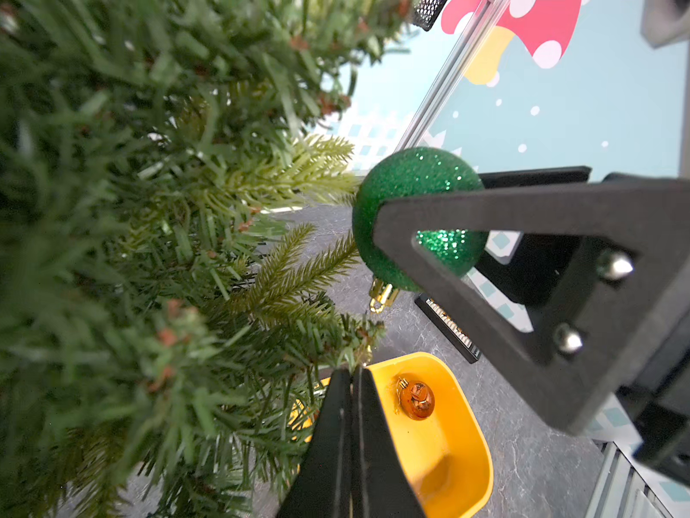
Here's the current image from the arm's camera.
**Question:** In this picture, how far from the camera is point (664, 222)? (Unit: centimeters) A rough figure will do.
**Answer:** Roughly 7 cm from the viewpoint.

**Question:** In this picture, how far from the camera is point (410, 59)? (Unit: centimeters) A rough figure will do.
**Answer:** Roughly 58 cm from the viewpoint.

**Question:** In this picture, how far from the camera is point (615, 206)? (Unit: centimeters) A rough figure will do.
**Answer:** Roughly 7 cm from the viewpoint.

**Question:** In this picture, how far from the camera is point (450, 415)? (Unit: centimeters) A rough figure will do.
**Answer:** Roughly 42 cm from the viewpoint.

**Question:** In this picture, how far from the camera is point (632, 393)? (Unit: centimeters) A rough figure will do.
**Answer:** Roughly 8 cm from the viewpoint.

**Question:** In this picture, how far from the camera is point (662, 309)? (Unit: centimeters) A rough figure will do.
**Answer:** Roughly 7 cm from the viewpoint.

